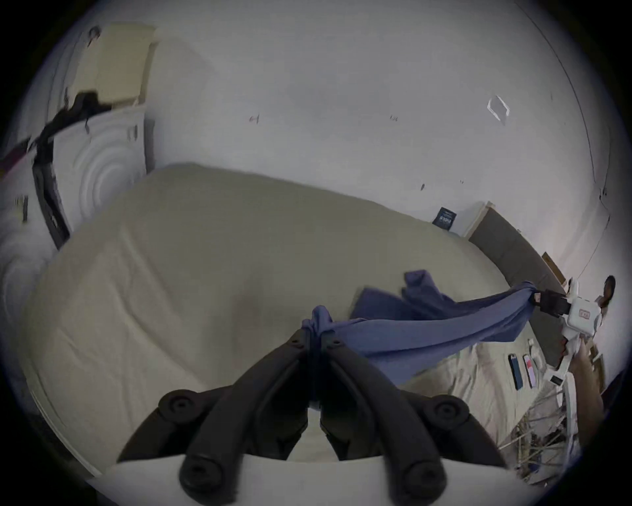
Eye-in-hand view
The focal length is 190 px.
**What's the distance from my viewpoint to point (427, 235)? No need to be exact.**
about 87 centimeters

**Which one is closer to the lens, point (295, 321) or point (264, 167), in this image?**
point (295, 321)

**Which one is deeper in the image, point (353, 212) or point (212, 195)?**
point (353, 212)

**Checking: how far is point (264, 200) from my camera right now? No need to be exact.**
about 64 centimeters

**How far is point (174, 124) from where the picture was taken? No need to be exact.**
about 65 centimeters

